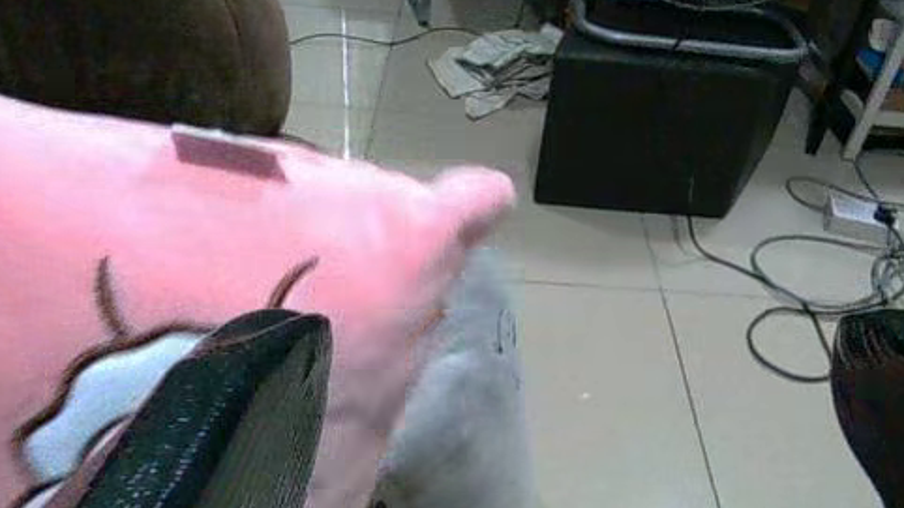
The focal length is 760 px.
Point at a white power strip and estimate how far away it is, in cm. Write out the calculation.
Position in the image: (852, 218)
Opposite edges: (823, 209), (888, 227)
Span in the image = √((888 - 823)² + (227 - 209)²) = 67 px
True span ≈ 12.6 cm
Distance = focal length · true span / span in the image = 760 · 12.6 / 67 = 142.9 cm
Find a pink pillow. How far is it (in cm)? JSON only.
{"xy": [94, 242], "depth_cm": 21.3}
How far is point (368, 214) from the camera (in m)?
0.262
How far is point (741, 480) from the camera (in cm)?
102.8
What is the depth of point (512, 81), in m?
1.720
